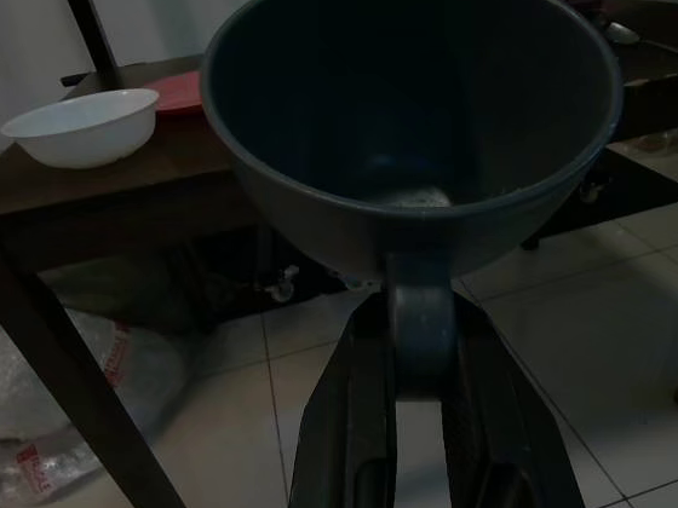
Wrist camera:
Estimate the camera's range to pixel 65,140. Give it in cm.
It's 44.4 cm away.
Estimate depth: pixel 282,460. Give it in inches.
36.4 in or so.
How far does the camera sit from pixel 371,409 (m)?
The camera is 0.078 m from pixel 371,409.
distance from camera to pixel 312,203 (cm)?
Around 8.0 cm.
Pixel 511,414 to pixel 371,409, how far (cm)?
Straight line: 2.2 cm.
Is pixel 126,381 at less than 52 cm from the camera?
no
